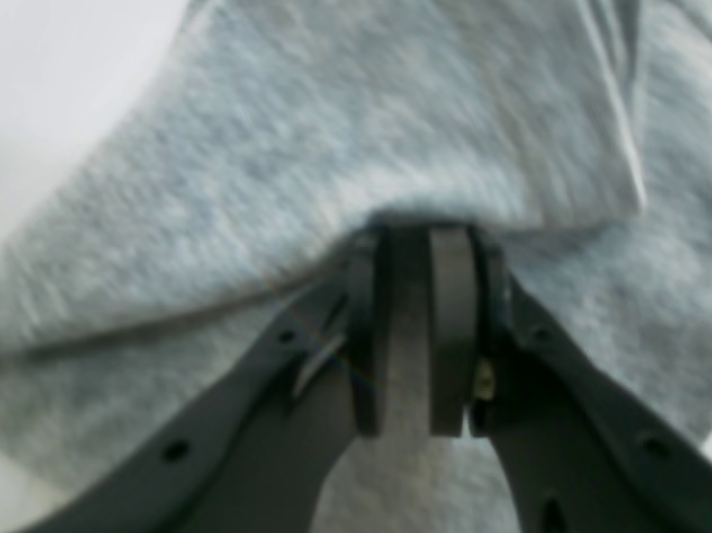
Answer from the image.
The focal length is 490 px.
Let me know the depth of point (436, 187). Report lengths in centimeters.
11.8
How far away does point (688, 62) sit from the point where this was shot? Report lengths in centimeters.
12.3
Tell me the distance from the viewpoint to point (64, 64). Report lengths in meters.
0.145
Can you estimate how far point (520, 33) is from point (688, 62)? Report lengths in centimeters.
5.1
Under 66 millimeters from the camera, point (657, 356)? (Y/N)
N
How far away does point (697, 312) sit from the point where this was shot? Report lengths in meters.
0.120
